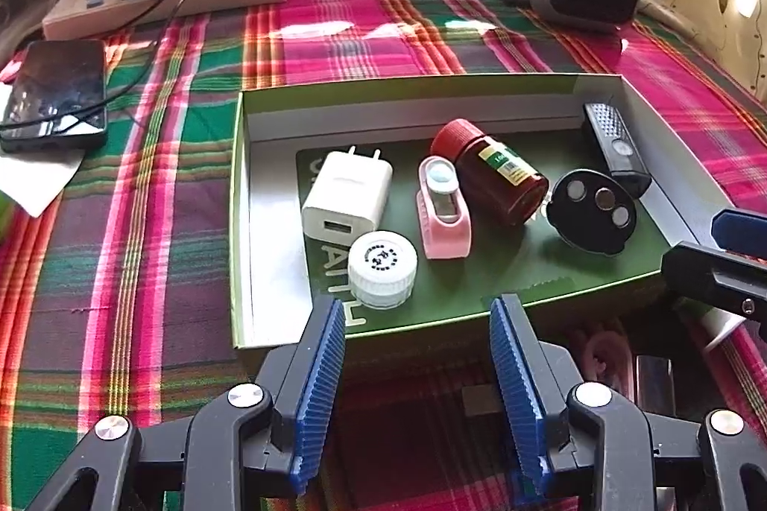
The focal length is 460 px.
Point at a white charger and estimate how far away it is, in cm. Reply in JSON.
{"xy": [346, 198], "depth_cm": 19.7}
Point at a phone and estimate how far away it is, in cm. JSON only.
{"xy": [61, 77], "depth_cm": 25.5}
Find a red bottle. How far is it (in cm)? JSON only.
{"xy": [499, 182], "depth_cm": 20.5}
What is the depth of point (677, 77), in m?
0.39
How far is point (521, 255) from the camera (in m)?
0.21
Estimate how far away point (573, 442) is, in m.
0.07
